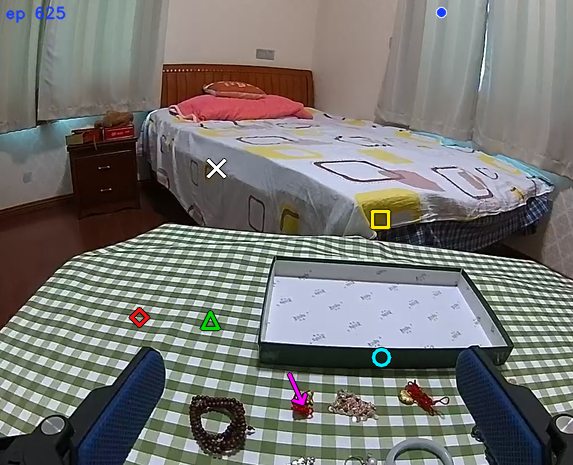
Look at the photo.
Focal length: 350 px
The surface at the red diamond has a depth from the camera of 45.3 cm.
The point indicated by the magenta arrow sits 32.7 cm from the camera.
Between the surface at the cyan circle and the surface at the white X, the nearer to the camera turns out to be the surface at the cyan circle.
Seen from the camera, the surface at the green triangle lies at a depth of 46.1 cm.
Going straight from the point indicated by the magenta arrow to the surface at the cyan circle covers 11.1 cm.
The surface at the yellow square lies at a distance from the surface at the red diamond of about 57.5 cm.
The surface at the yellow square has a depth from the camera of 80.6 cm.
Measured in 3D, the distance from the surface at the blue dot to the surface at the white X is 170.4 cm.
